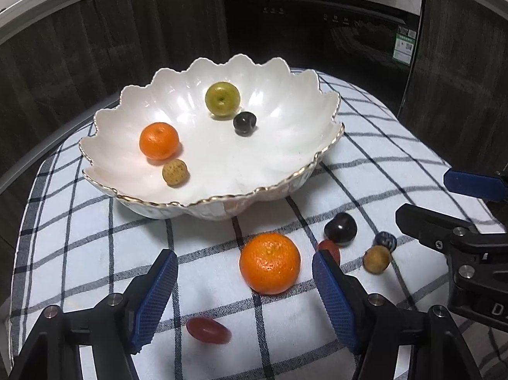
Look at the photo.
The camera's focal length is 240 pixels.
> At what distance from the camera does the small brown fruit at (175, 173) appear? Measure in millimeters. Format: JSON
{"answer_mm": 224}
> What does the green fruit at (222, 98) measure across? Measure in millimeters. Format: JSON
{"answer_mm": 45}
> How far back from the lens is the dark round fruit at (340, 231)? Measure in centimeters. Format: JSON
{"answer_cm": 17.7}
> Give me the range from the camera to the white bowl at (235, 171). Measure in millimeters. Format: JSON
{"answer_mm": 244}
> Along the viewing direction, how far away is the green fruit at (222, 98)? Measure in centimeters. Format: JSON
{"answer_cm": 28.7}
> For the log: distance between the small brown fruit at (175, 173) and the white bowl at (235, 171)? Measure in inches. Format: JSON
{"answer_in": 2.4}
